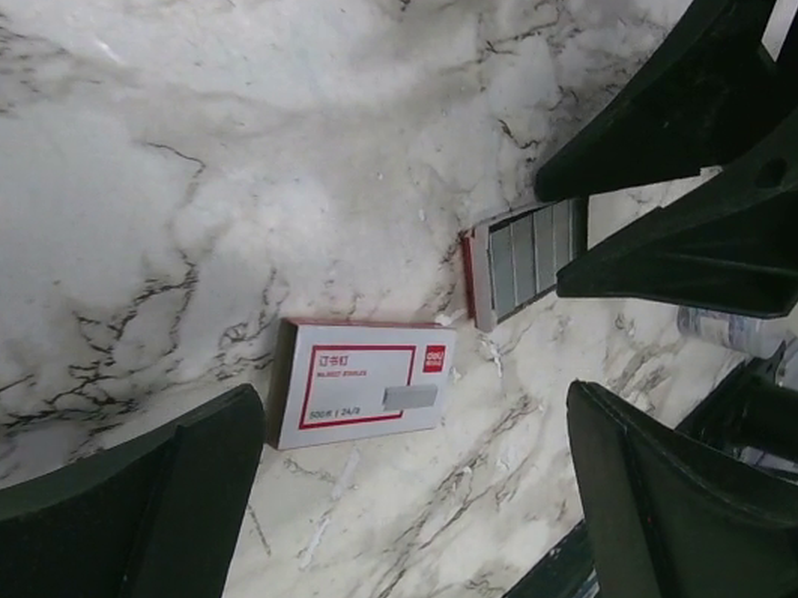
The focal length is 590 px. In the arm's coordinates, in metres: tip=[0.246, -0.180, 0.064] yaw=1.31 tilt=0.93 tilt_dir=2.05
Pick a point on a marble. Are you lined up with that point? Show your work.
Marble: pixel (215, 144)
Where the gripper would land if lowered straight down: (320, 354)
Gap right in the picture ~ -0.021 m
Gap up in the picture ~ 0.061 m
Picture right, in the arm's axes = (cos(yaw), sin(yaw)) = (cos(1.31), sin(1.31)) = (0.258, 0.966)
Picture up, in the arm's axes = (-sin(yaw), cos(yaw)) = (-0.966, 0.258)
Move = gap right * picture right + gap up * picture up = -0.021 * (0.258, 0.966) + 0.061 * (-0.966, 0.258) = (-0.064, -0.005) m
Target = tip + move = (0.246, -0.180) + (-0.064, -0.005) = (0.182, -0.185) m
Distance to move = sqrt((-0.064)**2 + (-0.005)**2) = 0.064 m
Lined up (within 0.02 m)? 0.064 >= 0.02, so no
